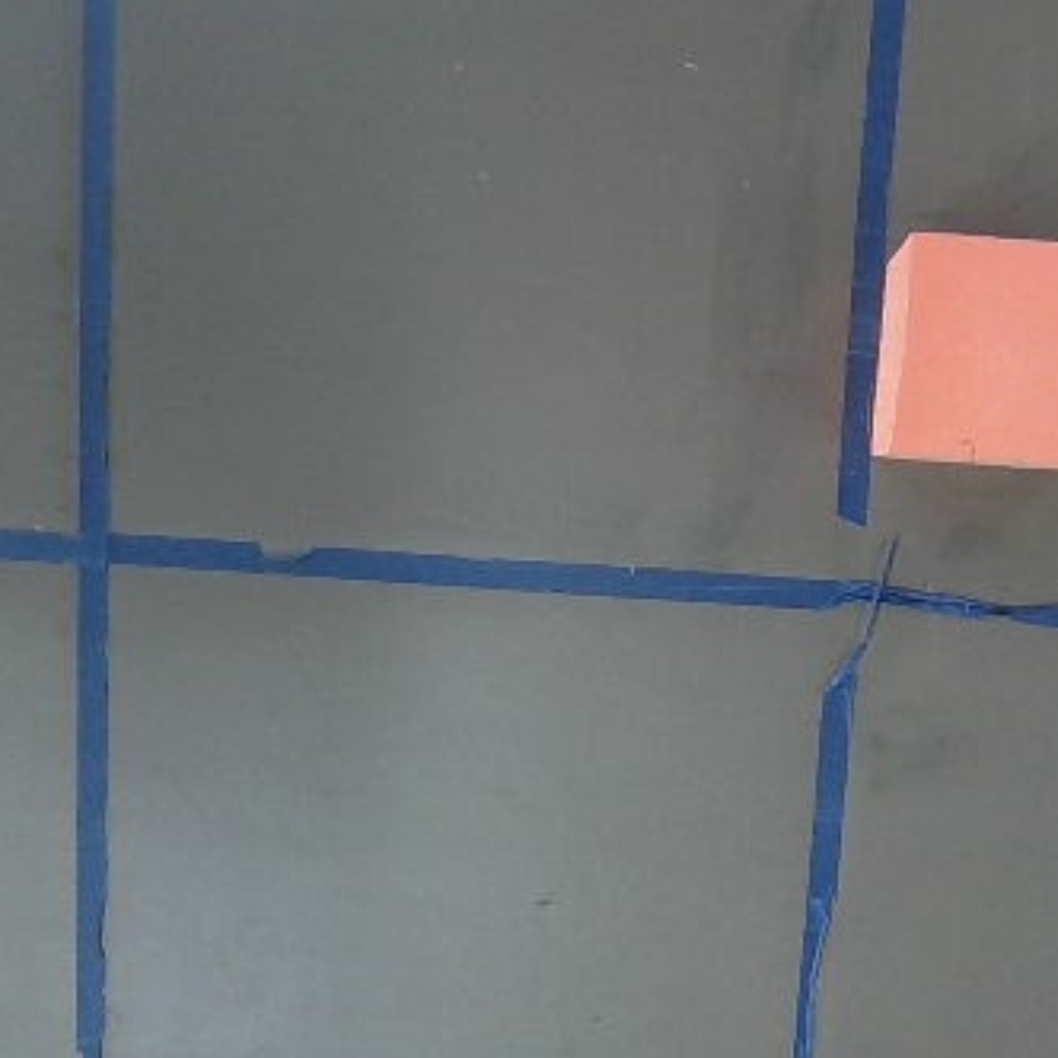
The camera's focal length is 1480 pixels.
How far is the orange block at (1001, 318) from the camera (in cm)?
39.8
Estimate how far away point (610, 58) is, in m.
0.456
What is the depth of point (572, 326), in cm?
46.8
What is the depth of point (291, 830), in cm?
49.4
